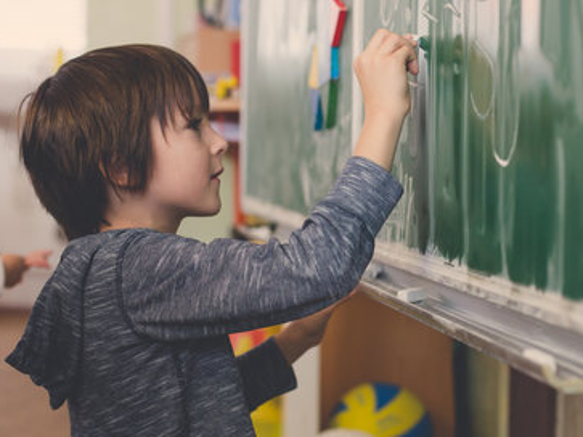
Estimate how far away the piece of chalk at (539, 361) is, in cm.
72.7
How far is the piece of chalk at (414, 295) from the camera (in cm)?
101.4
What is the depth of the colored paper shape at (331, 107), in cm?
131.4
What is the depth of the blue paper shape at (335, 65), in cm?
130.3
